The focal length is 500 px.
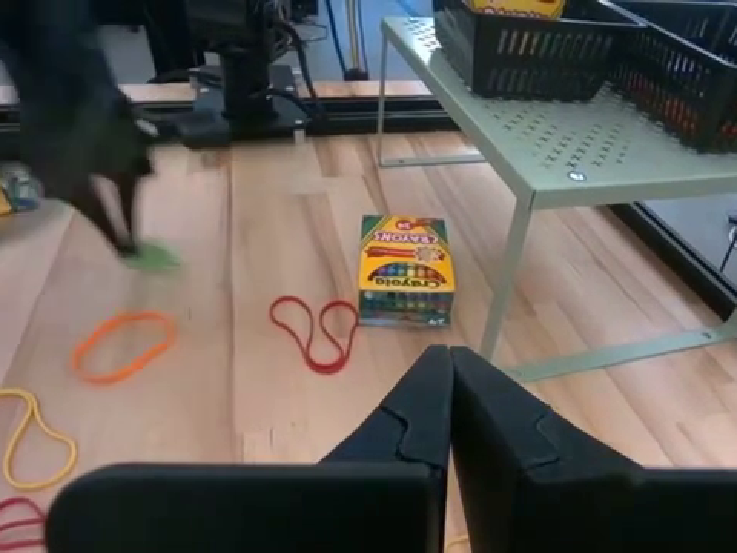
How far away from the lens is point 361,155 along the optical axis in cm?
58.2

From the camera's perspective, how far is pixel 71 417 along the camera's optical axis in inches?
12.21

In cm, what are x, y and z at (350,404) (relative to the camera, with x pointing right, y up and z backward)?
(-1.1, -8.2, -32.1)

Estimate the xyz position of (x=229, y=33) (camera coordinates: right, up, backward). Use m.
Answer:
(-0.141, 0.249, -0.521)

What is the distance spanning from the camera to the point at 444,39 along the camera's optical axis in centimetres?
38.1

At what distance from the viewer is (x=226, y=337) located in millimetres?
363

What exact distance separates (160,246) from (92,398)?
142mm

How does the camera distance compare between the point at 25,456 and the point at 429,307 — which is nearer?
the point at 25,456

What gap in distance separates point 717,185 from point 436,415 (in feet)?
0.904

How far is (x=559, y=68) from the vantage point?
30.8 cm

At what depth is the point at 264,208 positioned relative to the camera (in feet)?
1.611

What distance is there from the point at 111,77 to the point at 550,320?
0.352 meters

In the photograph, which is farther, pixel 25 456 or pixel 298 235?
pixel 298 235

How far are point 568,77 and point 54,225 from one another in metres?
0.438

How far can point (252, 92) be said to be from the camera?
58.0 centimetres

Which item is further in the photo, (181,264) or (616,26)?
(181,264)

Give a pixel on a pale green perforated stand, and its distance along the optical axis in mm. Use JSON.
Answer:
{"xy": [644, 158], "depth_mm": 269}

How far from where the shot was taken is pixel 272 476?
3.4 cm
